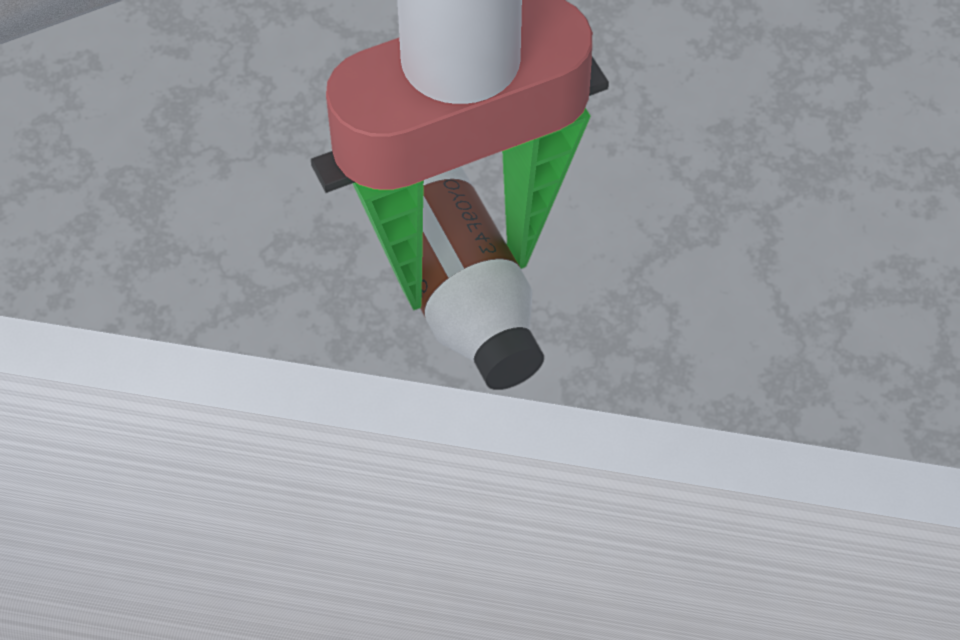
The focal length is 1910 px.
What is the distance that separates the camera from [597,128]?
6.608 ft

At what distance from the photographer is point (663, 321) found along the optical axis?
1883 millimetres

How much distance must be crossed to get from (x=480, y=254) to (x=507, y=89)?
133 millimetres

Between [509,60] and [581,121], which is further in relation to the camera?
[581,121]

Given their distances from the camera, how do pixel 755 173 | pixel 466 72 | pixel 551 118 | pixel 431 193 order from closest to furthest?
pixel 466 72 < pixel 551 118 < pixel 431 193 < pixel 755 173

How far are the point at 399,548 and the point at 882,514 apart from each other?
0.17 m

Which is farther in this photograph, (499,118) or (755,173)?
(755,173)

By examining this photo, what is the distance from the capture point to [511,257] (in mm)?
889

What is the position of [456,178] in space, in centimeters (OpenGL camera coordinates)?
(-1.1, 6.7, -90.6)

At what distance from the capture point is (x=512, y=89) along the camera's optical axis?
760 millimetres

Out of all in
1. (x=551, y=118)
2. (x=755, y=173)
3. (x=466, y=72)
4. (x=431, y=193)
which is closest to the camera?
(x=466, y=72)

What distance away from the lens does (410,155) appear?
0.76 m

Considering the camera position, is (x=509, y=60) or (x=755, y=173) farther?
(x=755, y=173)

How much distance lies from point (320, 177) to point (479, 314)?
0.12 m

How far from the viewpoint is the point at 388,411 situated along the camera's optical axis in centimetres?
58.9

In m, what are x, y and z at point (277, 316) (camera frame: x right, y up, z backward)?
(-0.201, 0.003, -1.888)

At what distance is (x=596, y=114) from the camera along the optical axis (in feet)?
6.64

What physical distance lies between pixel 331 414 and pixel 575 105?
24.7cm

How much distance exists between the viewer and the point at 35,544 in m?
0.71

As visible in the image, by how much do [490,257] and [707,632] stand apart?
0.873 feet

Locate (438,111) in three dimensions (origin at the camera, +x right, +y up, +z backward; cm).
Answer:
(-1.6, 8.3, -75.4)

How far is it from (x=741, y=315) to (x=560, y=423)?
1.32 meters

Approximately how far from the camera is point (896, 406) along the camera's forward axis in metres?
1.83
